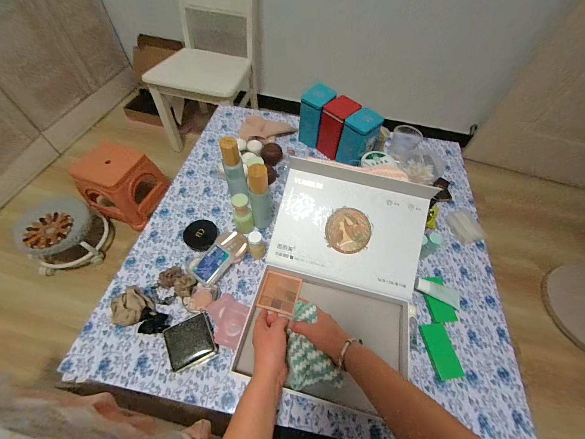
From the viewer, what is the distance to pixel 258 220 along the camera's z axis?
57.7 centimetres

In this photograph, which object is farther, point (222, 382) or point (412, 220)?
point (412, 220)

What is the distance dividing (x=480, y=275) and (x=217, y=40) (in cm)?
155.8

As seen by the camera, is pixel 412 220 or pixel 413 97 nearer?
pixel 412 220

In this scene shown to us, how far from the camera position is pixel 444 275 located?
0.565 m

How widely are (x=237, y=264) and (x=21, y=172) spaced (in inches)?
56.52

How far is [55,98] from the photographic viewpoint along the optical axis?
4.461 ft

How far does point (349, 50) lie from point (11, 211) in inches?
75.54

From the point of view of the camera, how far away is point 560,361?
1.164 metres

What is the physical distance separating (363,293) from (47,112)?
5.844ft

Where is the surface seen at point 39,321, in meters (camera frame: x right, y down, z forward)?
(-0.959, 0.388, 0.973)

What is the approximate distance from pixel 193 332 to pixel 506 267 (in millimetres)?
1532

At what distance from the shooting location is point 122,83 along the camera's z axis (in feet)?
5.482

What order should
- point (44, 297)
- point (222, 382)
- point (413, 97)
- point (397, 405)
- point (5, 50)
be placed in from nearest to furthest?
point (397, 405) → point (222, 382) → point (44, 297) → point (5, 50) → point (413, 97)

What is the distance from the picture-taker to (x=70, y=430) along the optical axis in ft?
1.555

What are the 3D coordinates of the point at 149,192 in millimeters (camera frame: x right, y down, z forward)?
(-645, -120, 1155)

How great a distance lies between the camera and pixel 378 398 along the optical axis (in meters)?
0.333

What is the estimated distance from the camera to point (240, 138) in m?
0.758

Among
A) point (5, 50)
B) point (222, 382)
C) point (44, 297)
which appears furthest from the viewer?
point (5, 50)

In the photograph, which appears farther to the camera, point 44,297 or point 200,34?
point 200,34

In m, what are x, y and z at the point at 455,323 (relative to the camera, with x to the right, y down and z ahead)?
(0.323, 0.206, 0.507)

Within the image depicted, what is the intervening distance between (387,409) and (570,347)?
1.390 meters

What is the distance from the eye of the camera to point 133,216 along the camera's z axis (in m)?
1.142
